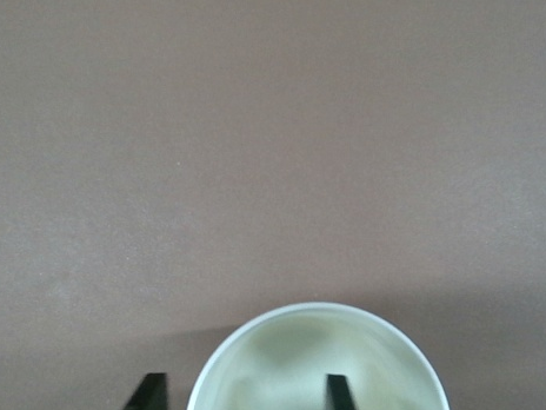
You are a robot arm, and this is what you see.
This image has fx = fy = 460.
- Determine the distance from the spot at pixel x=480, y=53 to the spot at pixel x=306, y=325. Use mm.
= 162
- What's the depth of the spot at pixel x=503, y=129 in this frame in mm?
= 228
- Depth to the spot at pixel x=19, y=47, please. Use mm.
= 230
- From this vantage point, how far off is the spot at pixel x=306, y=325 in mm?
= 191
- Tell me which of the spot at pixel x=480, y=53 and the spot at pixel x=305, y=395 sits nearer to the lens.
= spot at pixel x=305, y=395
